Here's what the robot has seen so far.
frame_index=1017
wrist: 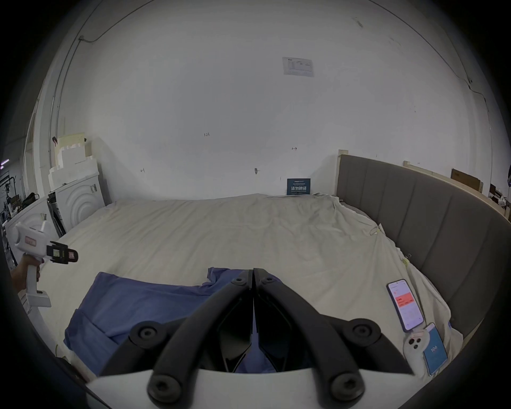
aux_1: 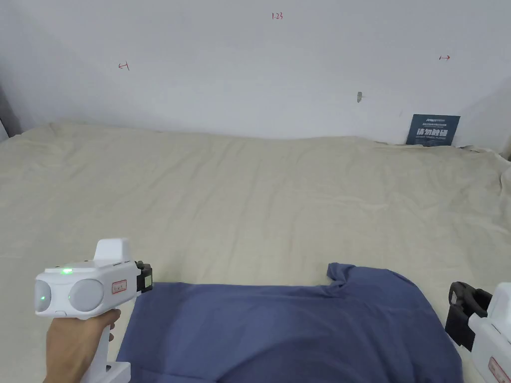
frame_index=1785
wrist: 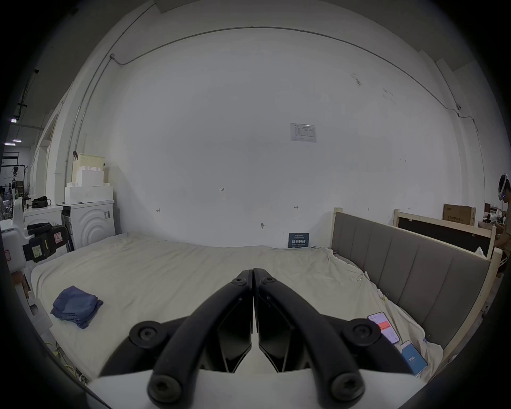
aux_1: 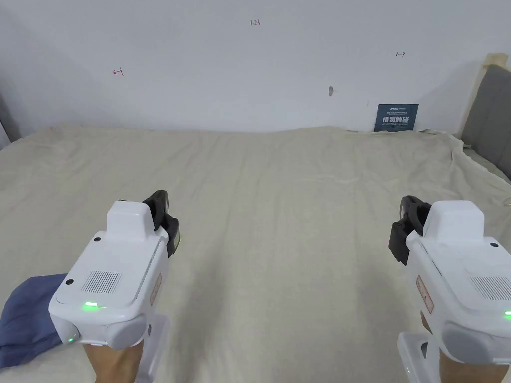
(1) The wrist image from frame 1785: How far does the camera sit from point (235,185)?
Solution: Around 1.204m
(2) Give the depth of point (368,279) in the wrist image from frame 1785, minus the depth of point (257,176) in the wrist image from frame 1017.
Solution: -0.514m
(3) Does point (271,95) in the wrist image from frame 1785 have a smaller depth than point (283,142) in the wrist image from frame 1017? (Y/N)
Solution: N
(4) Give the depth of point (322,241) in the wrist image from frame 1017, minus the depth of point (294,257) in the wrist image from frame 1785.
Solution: -0.452m
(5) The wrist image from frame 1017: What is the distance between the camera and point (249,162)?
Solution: Around 1.029m
